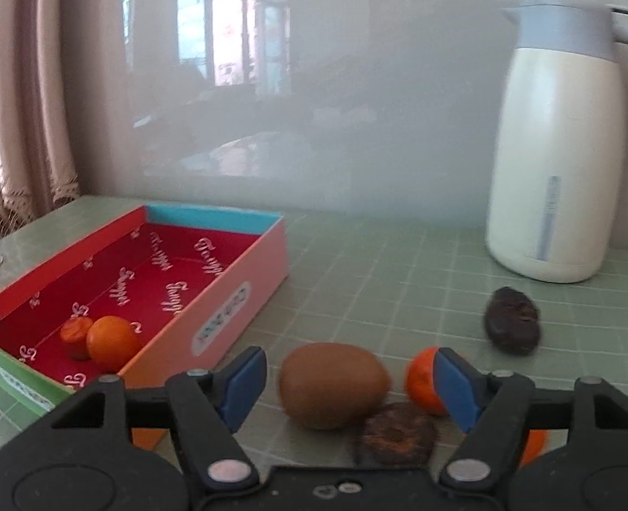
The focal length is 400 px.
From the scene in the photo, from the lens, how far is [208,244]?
1.305 feet

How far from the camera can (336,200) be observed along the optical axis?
540 mm

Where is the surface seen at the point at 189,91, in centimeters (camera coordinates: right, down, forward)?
(-19.3, -24.7, 56.6)

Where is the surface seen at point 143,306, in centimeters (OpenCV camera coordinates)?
(-15.0, 4.4, 33.4)

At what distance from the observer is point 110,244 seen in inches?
14.35

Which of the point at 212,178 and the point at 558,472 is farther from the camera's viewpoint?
the point at 212,178

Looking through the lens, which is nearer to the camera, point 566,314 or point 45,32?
point 566,314

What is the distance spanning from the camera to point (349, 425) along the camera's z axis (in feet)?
0.706

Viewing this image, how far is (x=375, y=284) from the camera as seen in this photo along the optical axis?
0.358 m

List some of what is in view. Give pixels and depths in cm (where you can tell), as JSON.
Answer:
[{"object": "brown kiwi", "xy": [336, 385], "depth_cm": 20.2}, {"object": "dark wrinkled fruit", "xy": [396, 435], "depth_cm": 17.8}, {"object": "small orange", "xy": [423, 379]}, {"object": "white thermos jug", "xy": [559, 145], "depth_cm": 28.9}]

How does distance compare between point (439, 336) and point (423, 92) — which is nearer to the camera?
point (439, 336)

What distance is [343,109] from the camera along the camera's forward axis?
1.598 feet

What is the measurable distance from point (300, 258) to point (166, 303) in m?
0.142

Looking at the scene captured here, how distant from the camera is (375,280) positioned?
364mm

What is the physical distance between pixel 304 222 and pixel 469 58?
280 mm

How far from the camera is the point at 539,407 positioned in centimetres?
7.8

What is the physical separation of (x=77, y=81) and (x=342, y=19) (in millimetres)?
552

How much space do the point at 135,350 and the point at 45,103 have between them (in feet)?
2.045
